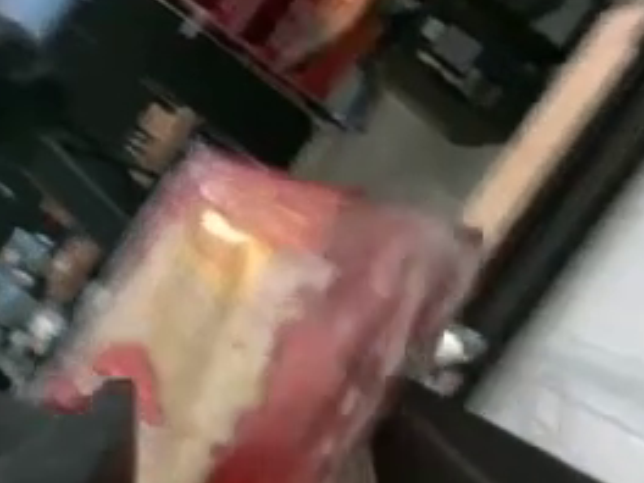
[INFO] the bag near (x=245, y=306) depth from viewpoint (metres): 0.12
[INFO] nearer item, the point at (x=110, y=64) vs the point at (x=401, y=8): point at (x=401, y=8)
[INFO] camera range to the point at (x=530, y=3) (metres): 2.75
